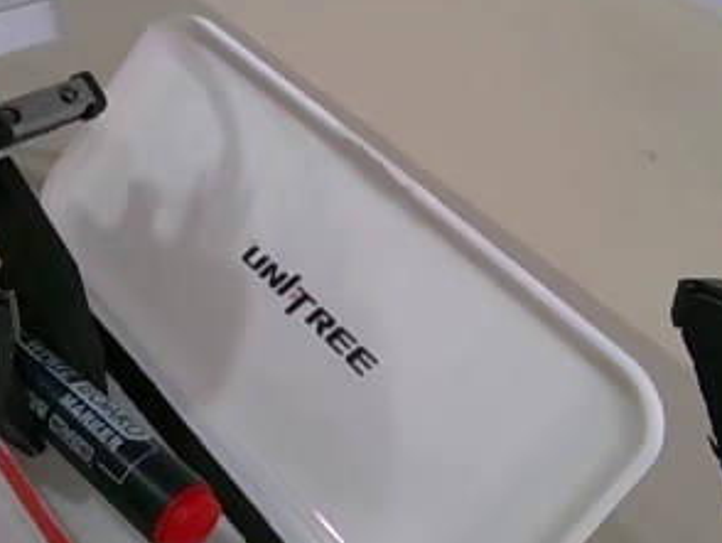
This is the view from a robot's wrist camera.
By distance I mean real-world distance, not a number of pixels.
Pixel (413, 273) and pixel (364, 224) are 2 cm apart.
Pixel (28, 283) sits 24 cm from the camera.
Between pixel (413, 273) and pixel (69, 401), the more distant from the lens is pixel (413, 273).
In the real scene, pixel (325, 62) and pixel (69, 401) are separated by 32 cm, point to point.
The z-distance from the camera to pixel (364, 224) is 26 cm.
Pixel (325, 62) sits 50 cm from the camera.
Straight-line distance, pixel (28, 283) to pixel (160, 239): 6 cm.
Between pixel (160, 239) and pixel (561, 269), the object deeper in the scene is pixel (561, 269).
